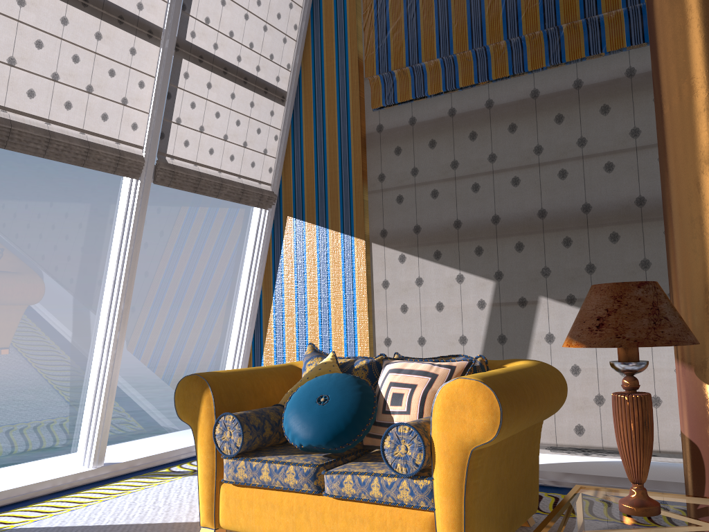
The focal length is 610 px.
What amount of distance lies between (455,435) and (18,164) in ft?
88.7

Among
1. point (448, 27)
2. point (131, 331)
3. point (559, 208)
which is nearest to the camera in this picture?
point (559, 208)

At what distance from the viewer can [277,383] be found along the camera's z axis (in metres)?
3.57

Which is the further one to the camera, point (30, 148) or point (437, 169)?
point (437, 169)

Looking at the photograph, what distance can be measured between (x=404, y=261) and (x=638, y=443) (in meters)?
3.08

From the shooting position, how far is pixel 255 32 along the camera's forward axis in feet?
16.9

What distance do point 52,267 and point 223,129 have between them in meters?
23.4

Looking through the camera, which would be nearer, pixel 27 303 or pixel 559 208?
pixel 559 208

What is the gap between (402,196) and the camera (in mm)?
5066

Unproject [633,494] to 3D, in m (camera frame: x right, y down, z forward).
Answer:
(0.91, 0.76, 2.10)

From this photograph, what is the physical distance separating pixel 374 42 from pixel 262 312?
2.58 m

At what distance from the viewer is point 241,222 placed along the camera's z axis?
31.1 meters

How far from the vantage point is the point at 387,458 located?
256 centimetres

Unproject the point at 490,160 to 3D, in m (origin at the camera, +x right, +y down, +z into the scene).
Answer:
(0.94, -0.86, 4.70)

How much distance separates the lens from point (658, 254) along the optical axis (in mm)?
4067

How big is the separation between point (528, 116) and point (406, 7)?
4.57 feet

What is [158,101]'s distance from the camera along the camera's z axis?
4402 mm

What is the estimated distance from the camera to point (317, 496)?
2792mm

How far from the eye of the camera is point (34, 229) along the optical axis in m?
24.9

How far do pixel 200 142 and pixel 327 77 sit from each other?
137 cm

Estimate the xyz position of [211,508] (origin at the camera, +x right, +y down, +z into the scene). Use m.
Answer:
(-0.79, 1.19, 3.10)

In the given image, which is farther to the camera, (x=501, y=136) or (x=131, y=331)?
(x=131, y=331)

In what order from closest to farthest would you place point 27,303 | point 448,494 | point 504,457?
1. point 448,494
2. point 504,457
3. point 27,303
